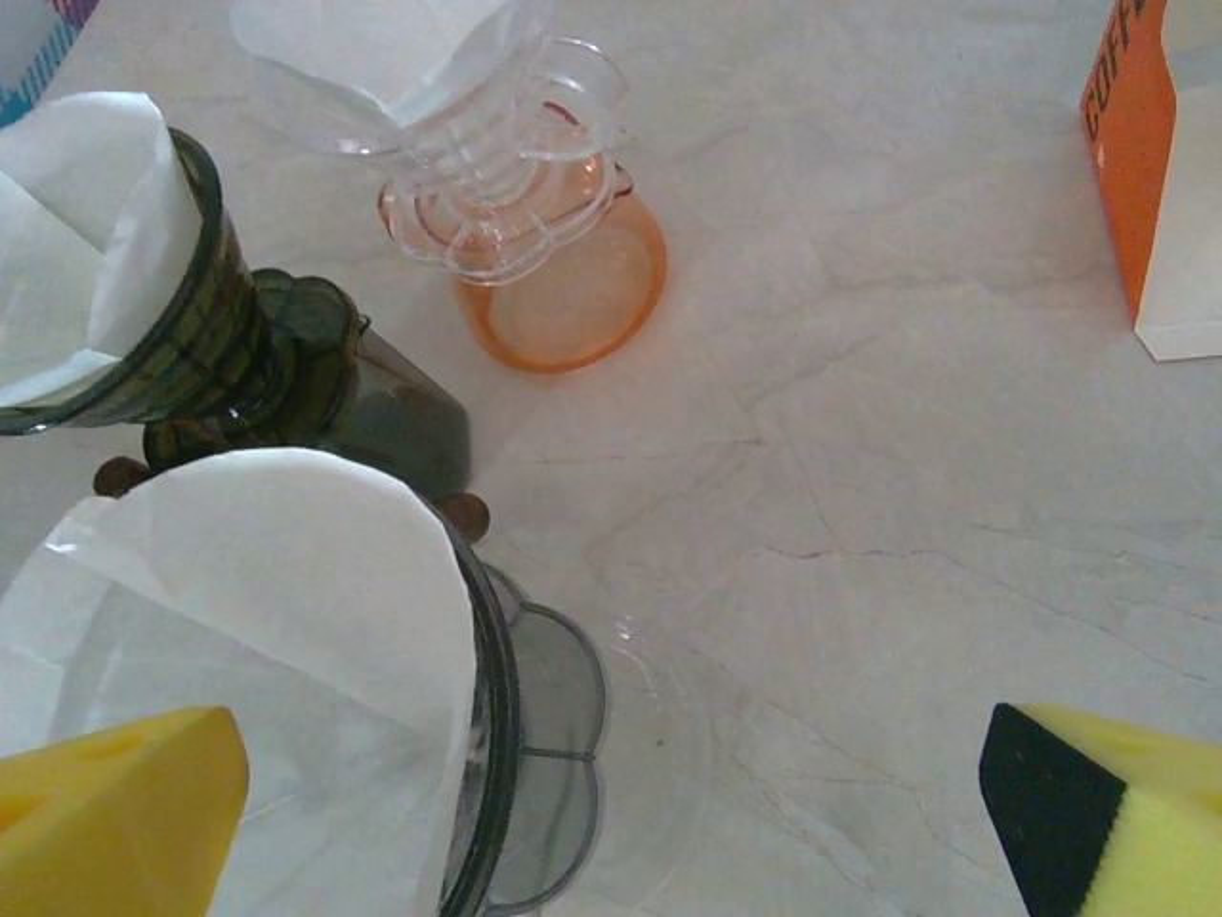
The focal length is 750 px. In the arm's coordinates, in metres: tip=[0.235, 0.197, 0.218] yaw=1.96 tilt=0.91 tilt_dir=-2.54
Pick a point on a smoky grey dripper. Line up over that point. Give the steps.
Smoky grey dripper: at (501, 746)
Where the gripper would land: (763, 776)
Offset right in the picture ≈ -0.023 m
Offset up in the picture ≈ 0.001 m
Picture right, in the arm's axes = (cos(yaw), sin(yaw)) = (cos(1.96), sin(1.96)) = (-0.379, 0.925)
Picture up, in the arm's axes = (-sin(yaw), cos(yaw)) = (-0.925, -0.379)
Move = offset right × picture right + offset up × picture up = -0.023 × (-0.379, 0.925) + 0.001 × (-0.925, -0.379) = (0.008, -0.022) m
Goal = tip + move = (0.235, 0.197) + (0.008, -0.022) = (0.243, 0.175) m
Distance to move = √(0.008² + (-0.022)²) = 0.023 m
Lined up already (within 0.02 m)? 0.023 ≥ 0.02, so no
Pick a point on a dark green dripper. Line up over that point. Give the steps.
Dark green dripper: at (231, 365)
Where the gripper would land: (763, 776)
Offset right in the picture ≈ -0.141 m
Offset up in the picture ≈ 0.118 m
Picture right, in the arm's axes = (cos(yaw), sin(yaw)) = (cos(1.96), sin(1.96)) = (-0.379, 0.925)
Picture up, in the arm's axes = (-sin(yaw), cos(yaw)) = (-0.925, -0.379)
Move = offset right × picture right + offset up × picture up = -0.141 × (-0.379, 0.925) + 0.118 × (-0.925, -0.379) = (-0.056, -0.175) m
Goal = tip + move = (0.235, 0.197) + (-0.056, -0.175) = (0.179, 0.022) m
Distance to move = √((-0.056)² + (-0.175)²) = 0.184 m
Lined up already (within 0.02 m)? 0.184 ≥ 0.02, so no
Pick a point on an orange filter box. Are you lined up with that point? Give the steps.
Orange filter box: at (1161, 174)
Where the gripper would land: (763, 776)
Offset right in the picture ≈ 0.155 m
Offset up in the picture ≈ 0.181 m
Picture right, in the arm's axes = (cos(yaw), sin(yaw)) = (cos(1.96), sin(1.96)) = (-0.379, 0.925)
Picture up, in the arm's axes = (-sin(yaw), cos(yaw)) = (-0.925, -0.379)
Move = offset right × picture right + offset up × picture up = 0.155 × (-0.379, 0.925) + 0.181 × (-0.925, -0.379) = (-0.226, 0.075) m
Goal = tip + move = (0.235, 0.197) + (-0.226, 0.075) = (0.009, 0.272) m
Distance to move = √((-0.226)² + 0.075²) = 0.238 m
Lined up (within 0.02 m)? 0.238 ≥ 0.02, so no
